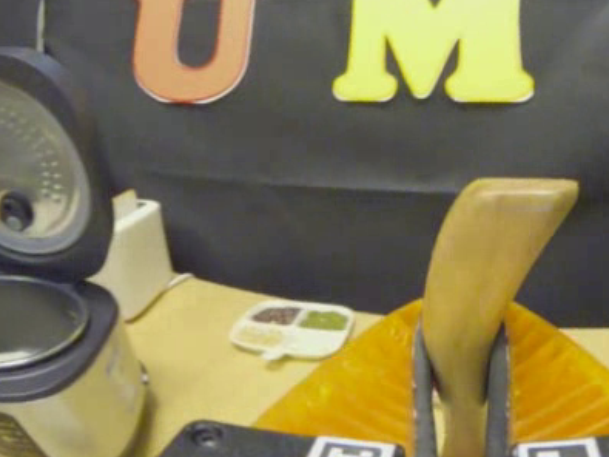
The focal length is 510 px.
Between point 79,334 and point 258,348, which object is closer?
point 79,334

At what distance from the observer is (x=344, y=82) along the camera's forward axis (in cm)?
85.2

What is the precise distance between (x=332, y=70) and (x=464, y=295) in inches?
32.14

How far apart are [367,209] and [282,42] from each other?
1.274 feet

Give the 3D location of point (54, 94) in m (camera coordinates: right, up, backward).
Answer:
(-0.222, 0.108, -0.374)

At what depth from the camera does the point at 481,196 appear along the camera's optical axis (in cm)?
10.4

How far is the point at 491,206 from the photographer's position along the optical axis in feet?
0.34

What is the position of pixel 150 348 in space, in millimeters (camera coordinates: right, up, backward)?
(-231, -202, -678)

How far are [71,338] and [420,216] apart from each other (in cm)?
62.8

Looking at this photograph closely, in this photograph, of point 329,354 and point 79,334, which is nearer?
point 79,334

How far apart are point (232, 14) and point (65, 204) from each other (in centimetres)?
65.7

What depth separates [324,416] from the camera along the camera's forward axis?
97mm

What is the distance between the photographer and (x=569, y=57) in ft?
2.21

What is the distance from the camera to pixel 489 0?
716 mm

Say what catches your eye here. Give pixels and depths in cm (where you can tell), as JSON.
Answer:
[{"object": "wooden spoon", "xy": [480, 270], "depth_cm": 10.8}, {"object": "open rice cooker", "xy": [17, 349]}]

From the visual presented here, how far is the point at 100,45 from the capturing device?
39.51 inches

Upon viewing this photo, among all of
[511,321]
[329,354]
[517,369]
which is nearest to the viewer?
[517,369]

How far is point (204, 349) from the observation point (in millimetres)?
680
